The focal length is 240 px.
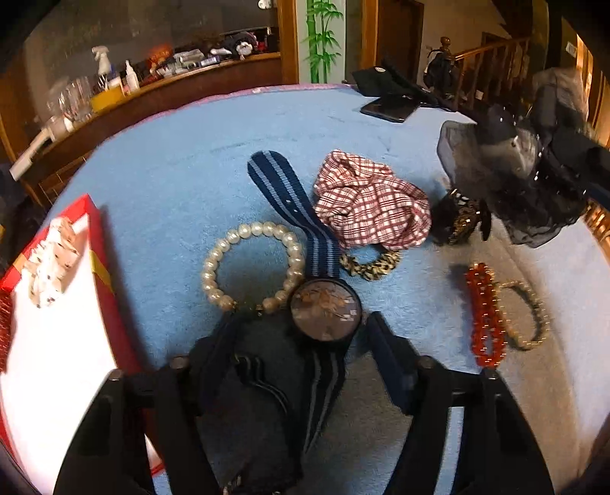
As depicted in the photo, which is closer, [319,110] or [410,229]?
[410,229]

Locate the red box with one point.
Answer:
(95, 244)

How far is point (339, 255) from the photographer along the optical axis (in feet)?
0.458

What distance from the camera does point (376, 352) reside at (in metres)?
0.095

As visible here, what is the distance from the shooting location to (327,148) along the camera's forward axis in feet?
0.786

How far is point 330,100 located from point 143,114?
537 millimetres

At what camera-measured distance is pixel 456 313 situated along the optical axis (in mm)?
120

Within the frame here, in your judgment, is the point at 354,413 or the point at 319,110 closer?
the point at 354,413

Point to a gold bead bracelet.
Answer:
(528, 320)

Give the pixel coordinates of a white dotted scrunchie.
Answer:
[50,263]

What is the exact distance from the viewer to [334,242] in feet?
0.445

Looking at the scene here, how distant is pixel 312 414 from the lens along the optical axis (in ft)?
0.294

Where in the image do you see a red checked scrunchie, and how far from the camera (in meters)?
(374,206), 0.122 meters

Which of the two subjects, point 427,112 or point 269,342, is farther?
point 427,112

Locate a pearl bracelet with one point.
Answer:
(252, 263)

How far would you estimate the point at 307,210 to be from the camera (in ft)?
0.391

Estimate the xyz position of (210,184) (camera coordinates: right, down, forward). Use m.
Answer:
(-0.088, -0.068, 0.204)

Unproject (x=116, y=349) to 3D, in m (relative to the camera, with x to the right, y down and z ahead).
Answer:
(-0.097, 0.049, 0.085)

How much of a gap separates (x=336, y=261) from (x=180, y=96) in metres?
0.668

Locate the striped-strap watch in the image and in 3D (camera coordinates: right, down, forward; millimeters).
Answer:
(324, 312), at (10, 28, 110)

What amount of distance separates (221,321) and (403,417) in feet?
0.338

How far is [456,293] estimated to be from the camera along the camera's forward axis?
0.129m

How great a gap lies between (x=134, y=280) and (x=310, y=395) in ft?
0.469
